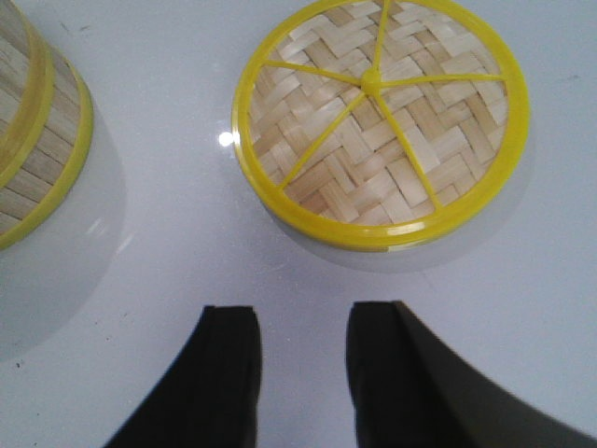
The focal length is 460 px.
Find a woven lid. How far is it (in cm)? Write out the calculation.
Location: (380, 116)
Opposite edges: (233, 125), (527, 125)
Span in pixels = 527 − 233 = 294 px
Physical span ≈ 21.6 cm
Depth = focal length × physical span / span in pixels = 460 × 21.6 / 294 = 33.8 cm
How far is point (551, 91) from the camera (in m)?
0.354
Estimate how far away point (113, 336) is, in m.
0.341
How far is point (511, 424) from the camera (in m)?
0.068
